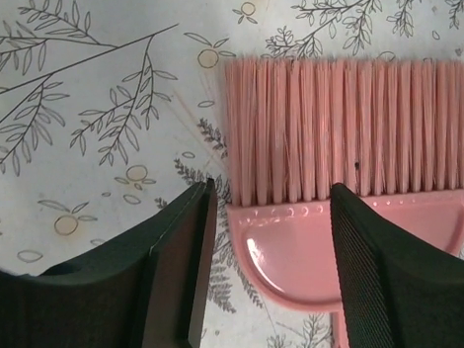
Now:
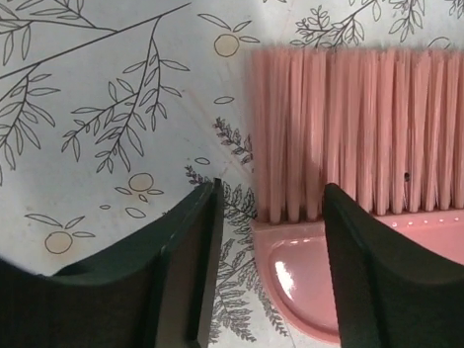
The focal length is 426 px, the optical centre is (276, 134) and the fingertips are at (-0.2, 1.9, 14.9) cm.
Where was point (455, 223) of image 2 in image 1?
[400, 206]
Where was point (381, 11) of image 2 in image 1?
[336, 30]
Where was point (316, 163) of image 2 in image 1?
[280, 155]
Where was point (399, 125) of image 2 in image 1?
[350, 122]
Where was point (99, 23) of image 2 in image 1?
[102, 40]
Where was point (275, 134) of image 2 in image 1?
[246, 131]
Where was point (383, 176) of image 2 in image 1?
[337, 166]
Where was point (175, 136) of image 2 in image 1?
[165, 134]
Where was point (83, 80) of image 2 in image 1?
[89, 87]
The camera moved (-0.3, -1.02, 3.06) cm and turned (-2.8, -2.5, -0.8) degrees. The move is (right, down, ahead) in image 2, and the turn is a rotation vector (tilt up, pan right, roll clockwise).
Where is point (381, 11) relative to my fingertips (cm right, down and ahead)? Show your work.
Match in image 1: (336, 30)
Lens distortion: small
With the camera's turn undone = (336, 30) rotated by (2.8, 2.5, 0.8) degrees = (358, 8)
Shift in x = 358 - 381 = -23 px
Pixels from centre = 358 - 276 = 82 px
Depth = (focal length * move right - pixels from centre * move ahead) / shift = (426 * (-0.3) - 82 * 3.06) / (-23) = (-127.8 - 250.92) / (-23) = -378.72 / (-23) = 16.5 cm
Right of the camera = (x - centre x) * depth / focal length = (381 - 276) * 16.5 / 426 = 4.1 cm
Down from the camera = (y - centre y) * depth / focal length = (11 - 134) * 16.5 / 426 = -4.8 cm
Offset = (right, down, depth) - fingertips = (4.1, -4.8, 16.5) - (-0.2, 1.9, 14.9) = (4.3, -6.7, 1.6) cm
Is that point where the fingertips would close? no
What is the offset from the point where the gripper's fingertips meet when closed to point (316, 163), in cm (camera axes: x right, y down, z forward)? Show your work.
Match in image 1: (280, 155)
Lens distortion: small
With the camera's turn undone = (280, 155) rotated by (2.8, 2.5, 0.8) degrees = (298, 134)
Shift in y = 134 - 163 = -29 px
Pixels from centre = 134 - 134 = 0 px
Depth = (focal length * move down - pixels from centre * move ahead) / shift = (426 * (-1.02) - 0 * 3.06) / (-29) = (-434.52 - 0) / (-29) = -434.52 / (-29) = 15.0 cm
Right of the camera = (x - centre x) * depth / focal length = (316 - 276) * 15.0 / 426 = 1.4 cm
Down from the camera = (y - centre y) * depth / focal length = (163 - 134) * 15.0 / 426 = 1.0 cm
Offset = (right, down, depth) - fingertips = (1.4, 1.0, 15.0) - (-0.2, 1.9, 14.9) = (1.6, -0.9, 0.1) cm
Is that point where the fingertips would close? maybe
